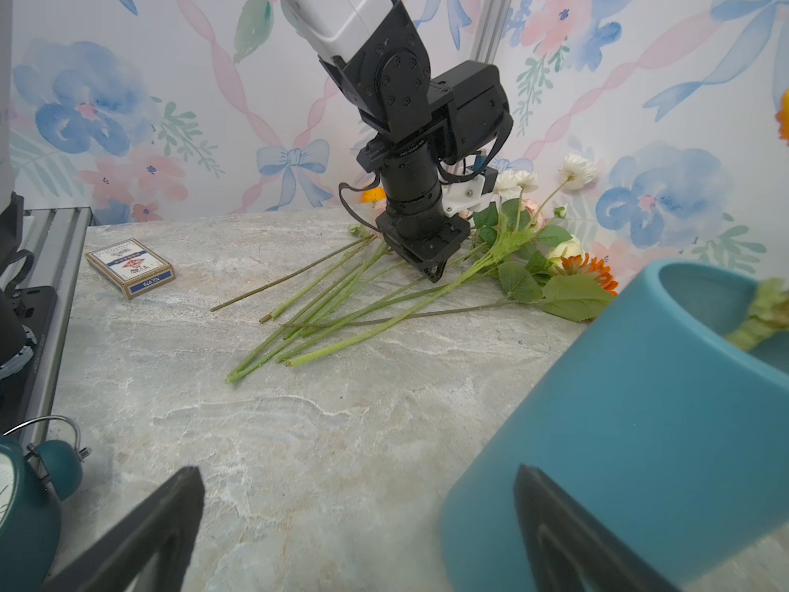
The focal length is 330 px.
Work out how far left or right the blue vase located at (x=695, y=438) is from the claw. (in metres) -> 0.104 metres right.
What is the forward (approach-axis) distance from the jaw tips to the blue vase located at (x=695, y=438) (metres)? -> Approx. 0.009 metres.
